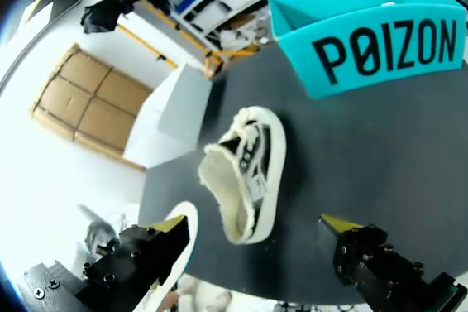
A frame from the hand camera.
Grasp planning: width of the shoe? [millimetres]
141 millimetres

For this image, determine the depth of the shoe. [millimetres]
244 millimetres

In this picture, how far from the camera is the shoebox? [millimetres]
178 millimetres

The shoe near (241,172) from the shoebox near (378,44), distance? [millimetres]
295 millimetres

